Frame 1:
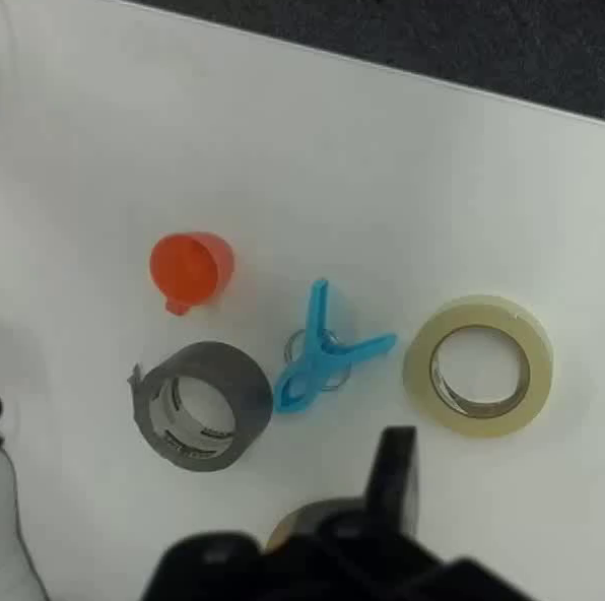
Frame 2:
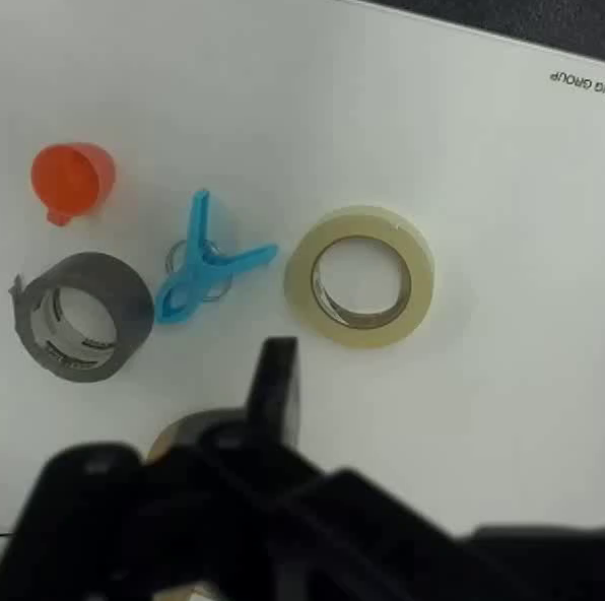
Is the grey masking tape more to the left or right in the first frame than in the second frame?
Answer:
Right.
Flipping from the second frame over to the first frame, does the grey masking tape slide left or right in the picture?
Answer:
Right.
